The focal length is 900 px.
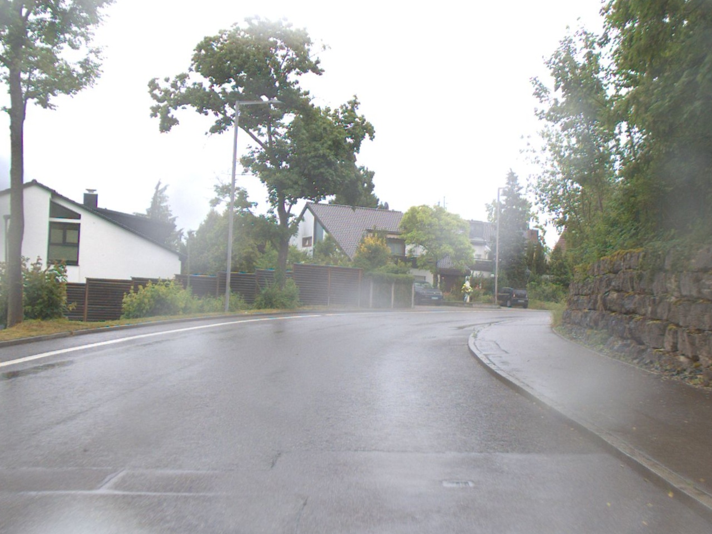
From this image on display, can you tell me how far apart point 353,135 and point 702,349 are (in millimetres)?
30555

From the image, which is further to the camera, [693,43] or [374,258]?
[374,258]

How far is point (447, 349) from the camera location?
19.2 metres

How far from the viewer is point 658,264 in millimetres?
16136

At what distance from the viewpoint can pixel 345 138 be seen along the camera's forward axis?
40457mm

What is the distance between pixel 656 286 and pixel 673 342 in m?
2.20

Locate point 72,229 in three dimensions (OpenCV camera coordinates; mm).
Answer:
(-15092, -1901, 48630)

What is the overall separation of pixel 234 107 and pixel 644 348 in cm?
2775

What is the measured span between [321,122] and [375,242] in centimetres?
1845

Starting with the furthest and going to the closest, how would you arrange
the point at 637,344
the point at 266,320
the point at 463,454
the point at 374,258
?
the point at 374,258, the point at 266,320, the point at 637,344, the point at 463,454

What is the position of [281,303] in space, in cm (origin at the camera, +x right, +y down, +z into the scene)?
(-327, 155, 3961)

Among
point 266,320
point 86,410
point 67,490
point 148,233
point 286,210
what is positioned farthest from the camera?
point 148,233

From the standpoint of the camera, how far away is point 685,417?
920 centimetres

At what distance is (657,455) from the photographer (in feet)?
23.7

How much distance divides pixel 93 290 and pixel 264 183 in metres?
9.47

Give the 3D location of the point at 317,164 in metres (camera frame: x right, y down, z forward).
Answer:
(-1.70, -4.28, 39.52)

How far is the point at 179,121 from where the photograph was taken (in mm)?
41465

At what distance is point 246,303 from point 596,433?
30.6m

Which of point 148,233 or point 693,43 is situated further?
point 148,233

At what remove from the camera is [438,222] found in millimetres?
64812

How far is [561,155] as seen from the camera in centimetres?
2827

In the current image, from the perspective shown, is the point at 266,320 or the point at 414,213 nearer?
the point at 266,320

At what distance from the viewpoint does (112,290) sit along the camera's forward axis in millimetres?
43069
